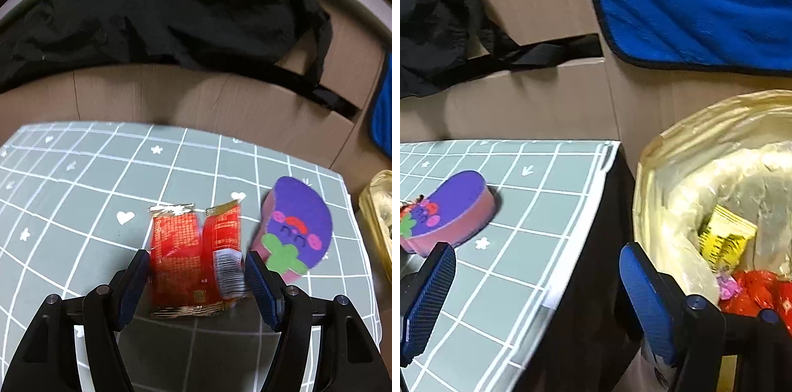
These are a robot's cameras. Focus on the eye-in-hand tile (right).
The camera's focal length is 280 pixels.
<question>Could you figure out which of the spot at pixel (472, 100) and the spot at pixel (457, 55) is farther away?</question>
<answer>the spot at pixel (472, 100)</answer>
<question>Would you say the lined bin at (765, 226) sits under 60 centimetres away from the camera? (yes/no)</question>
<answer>yes</answer>
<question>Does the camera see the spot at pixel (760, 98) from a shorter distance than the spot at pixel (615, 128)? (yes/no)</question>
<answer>yes</answer>
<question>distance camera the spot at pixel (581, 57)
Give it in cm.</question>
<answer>27.0 centimetres</answer>
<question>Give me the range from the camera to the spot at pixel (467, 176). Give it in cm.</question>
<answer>26.5 centimetres</answer>
